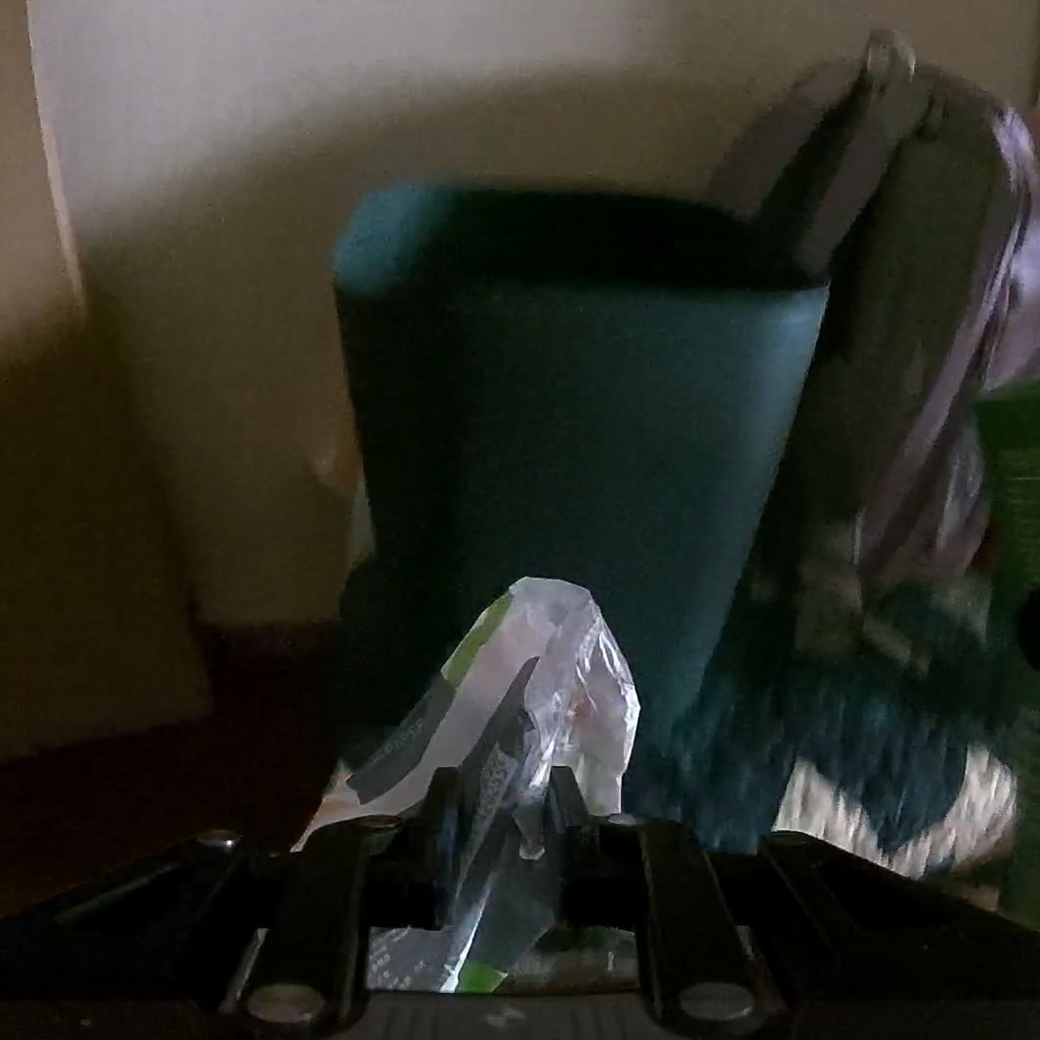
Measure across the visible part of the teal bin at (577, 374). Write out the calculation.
Physical span ≈ 19.0 cm
Edges: (363, 457), (780, 457)
Apparent span = 780 - 363 = 417 px
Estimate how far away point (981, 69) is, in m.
0.47
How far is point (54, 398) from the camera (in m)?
0.57
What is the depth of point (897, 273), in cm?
40.1
